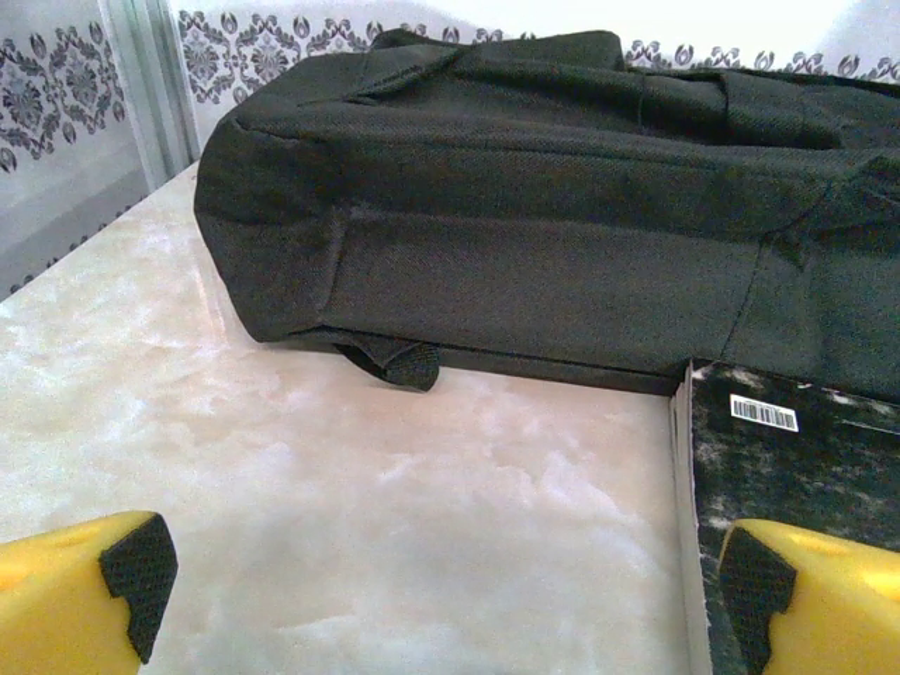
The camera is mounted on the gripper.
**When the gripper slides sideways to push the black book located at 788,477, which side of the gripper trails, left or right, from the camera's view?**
left

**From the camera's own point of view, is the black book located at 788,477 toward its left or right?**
right

